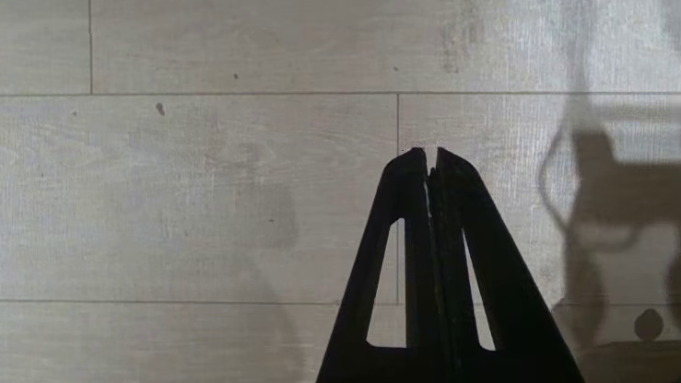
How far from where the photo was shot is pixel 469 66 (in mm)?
538

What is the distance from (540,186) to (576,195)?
0.113ft

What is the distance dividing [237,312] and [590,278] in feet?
1.088

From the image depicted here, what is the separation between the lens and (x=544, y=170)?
1.763ft

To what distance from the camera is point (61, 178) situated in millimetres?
578

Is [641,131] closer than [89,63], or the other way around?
[641,131]

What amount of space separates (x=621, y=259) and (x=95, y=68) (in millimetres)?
519

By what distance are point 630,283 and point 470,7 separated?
294 millimetres

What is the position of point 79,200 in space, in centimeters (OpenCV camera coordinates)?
(-24.4, 0.8, 57.8)

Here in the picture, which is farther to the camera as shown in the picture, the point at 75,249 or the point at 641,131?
the point at 75,249

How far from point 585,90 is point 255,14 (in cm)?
30.9

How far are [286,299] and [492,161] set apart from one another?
231 mm

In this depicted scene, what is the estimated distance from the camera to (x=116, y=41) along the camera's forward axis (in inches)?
22.26

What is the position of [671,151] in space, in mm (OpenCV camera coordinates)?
(303, -37, 526)

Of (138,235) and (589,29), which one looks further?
(138,235)

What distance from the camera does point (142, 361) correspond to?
0.581 m

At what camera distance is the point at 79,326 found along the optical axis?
23.03 inches

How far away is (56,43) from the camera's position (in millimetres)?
570

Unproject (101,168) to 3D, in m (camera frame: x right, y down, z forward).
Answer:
(-0.222, -0.022, 0.574)

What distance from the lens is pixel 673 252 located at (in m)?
0.532

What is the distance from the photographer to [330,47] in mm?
548
